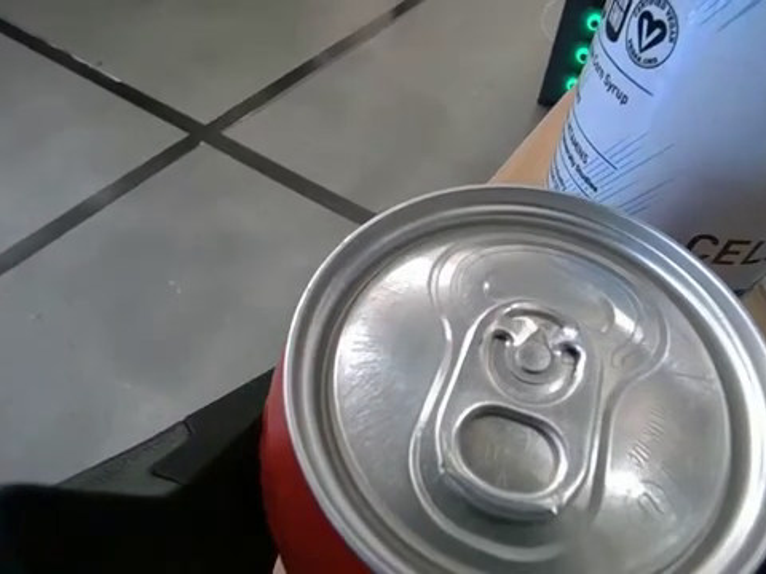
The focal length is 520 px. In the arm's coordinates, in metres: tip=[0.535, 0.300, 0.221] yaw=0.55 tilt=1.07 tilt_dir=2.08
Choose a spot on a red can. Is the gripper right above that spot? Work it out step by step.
Red can: pixel (525, 383)
Going straight down, the gripper lands at: (473, 381)
Offset right in the picture ≈ 0.000 m
Offset up in the picture ≈ -0.026 m
Picture right, in the arm's axes = (cos(yaw), sin(yaw)) = (cos(0.55), sin(0.55)) = (0.853, 0.523)
Picture up, in the arm's axes = (-sin(yaw), cos(yaw)) = (-0.523, 0.853)
Move = offset right * picture right + offset up * picture up = 0.000 * (0.853, 0.523) + (-0.026) * (-0.523, 0.853) = (0.014, -0.022) m
Goal = tip + move = (0.535, 0.300) + (0.014, -0.022) = (0.549, 0.278) m
Length of the move = sqrt(0.014^2 + (-0.022)^2) = 0.026 m
Lined up (within 0.02 m)? 0.026 >= 0.02, so no
